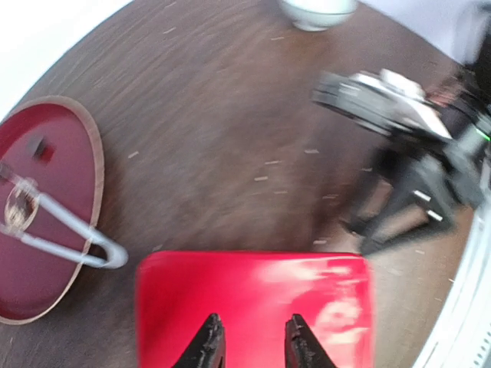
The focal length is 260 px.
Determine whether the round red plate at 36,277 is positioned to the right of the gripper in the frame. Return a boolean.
false
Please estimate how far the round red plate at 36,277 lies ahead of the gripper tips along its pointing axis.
roughly 3.9 in
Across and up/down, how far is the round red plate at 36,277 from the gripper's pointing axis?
left: 10.4 in and down: 4.1 in
